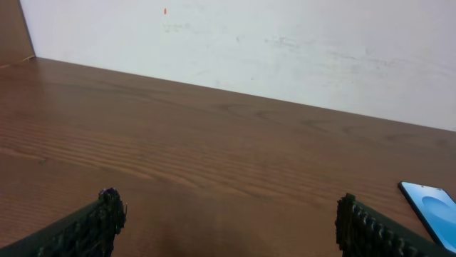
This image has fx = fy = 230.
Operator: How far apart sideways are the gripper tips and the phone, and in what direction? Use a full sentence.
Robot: To line the gripper up with the phone, it needs to move 31.4 cm right.
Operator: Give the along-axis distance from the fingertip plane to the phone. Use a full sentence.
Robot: Along the tool axis, the phone sits beyond the tool tip by 19.7 cm.
